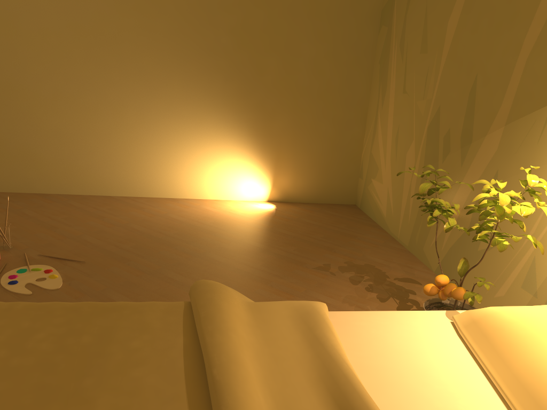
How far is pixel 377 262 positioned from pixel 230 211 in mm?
1443

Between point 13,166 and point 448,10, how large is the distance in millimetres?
3640

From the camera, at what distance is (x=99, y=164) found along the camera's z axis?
418 centimetres

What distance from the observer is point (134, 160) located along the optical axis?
4.22 meters

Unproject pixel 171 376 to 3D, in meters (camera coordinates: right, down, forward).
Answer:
(-0.26, 0.45, 1.23)

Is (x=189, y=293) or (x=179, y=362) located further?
(x=189, y=293)

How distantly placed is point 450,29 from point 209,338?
8.80ft

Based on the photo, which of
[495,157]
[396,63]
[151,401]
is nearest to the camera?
[151,401]

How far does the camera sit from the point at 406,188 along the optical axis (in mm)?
3616

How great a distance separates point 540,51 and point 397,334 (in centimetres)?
160

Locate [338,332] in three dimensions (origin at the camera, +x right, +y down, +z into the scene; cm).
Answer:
(22, 43, 158)

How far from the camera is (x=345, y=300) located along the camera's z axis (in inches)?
105

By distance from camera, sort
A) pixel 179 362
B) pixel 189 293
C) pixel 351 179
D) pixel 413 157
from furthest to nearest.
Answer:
1. pixel 351 179
2. pixel 413 157
3. pixel 189 293
4. pixel 179 362

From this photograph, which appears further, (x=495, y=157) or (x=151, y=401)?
(x=495, y=157)

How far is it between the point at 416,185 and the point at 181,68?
2.19 metres

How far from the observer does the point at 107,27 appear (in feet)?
12.7

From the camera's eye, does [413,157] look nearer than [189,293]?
No

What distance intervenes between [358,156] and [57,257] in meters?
2.82

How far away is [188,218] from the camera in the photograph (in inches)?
151

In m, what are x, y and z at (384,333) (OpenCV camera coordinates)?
(0.38, 0.44, 1.61)

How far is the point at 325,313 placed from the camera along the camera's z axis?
5.10 feet

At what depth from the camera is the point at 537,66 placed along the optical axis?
7.52 feet

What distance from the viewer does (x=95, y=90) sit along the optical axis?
13.1ft
